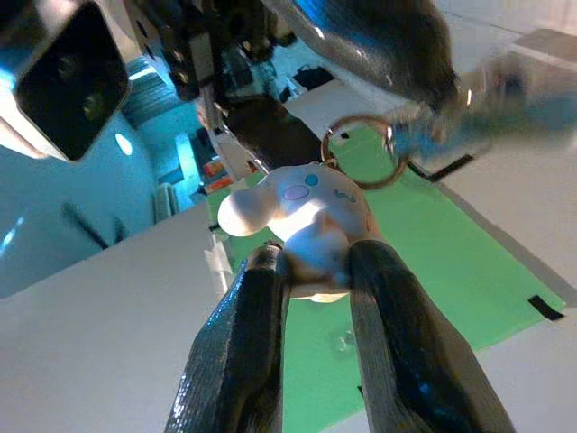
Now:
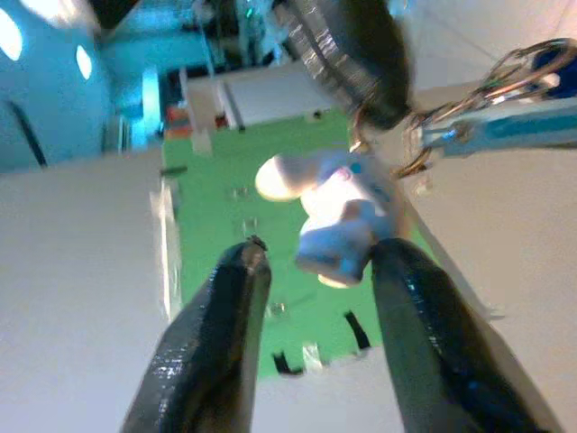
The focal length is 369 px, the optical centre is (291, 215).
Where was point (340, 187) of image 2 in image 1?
moved
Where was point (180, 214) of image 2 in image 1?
[235, 263]
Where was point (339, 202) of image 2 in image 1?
moved
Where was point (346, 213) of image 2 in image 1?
moved
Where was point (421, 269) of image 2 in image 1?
on the gripper
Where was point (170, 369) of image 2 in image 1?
on the gripper
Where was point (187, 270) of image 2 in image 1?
hidden
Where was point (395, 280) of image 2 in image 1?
on the gripper
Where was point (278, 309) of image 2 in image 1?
[348, 336]
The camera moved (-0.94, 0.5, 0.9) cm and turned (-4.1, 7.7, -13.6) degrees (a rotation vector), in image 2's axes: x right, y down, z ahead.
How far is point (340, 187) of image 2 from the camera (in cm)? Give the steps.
In image 1: it moved, so can't triangulate
Depth ~ 11.6 cm
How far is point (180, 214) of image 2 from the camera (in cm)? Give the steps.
In image 1: (235, 263)
Lens distortion: small
Corrected for the turn = (235, 263) rotated by (4.1, -7.7, 13.6) degrees = (177, 217)
Disparity in x = 177 - 180 = -3 px, too small to triangulate
Depth ~ 75.1 cm
